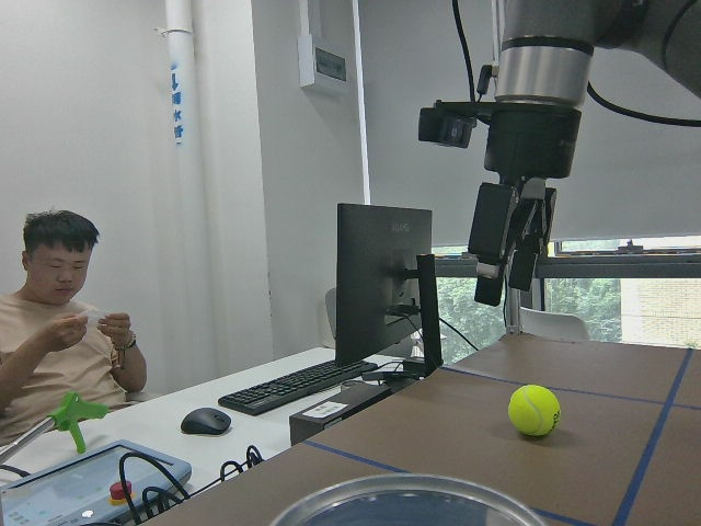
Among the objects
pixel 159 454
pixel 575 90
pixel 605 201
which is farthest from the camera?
pixel 605 201

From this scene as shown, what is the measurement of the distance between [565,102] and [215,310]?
231.0 centimetres

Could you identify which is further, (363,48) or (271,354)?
(363,48)

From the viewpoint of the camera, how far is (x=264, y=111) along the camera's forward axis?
232.5cm

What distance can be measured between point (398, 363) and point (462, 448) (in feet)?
2.60

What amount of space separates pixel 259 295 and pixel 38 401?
45.80 inches

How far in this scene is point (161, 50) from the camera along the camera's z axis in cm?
262.9

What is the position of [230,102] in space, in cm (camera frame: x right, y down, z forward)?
(-55.8, -75.7, 236.6)

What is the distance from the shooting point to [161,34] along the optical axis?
2.54m

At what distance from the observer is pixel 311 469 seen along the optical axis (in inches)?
24.62

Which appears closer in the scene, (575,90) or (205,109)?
(575,90)

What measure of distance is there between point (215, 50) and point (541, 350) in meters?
2.03

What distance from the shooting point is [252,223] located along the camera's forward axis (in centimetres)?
235.2

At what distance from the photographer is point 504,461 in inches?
24.39

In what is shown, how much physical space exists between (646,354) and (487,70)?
0.85 meters

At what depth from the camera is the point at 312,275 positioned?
8.473 feet

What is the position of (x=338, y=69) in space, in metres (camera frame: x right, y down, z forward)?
(-0.062, -1.047, 2.723)

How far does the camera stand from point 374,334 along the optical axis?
107.8 centimetres

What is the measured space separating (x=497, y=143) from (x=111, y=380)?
1.39 meters

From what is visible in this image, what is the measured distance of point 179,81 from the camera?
2384 millimetres

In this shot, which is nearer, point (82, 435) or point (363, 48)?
point (82, 435)

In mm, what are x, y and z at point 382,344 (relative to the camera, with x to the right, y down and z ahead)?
(71, 175, 1118)

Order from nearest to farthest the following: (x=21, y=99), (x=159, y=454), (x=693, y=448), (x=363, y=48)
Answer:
(x=693, y=448) → (x=159, y=454) → (x=21, y=99) → (x=363, y=48)
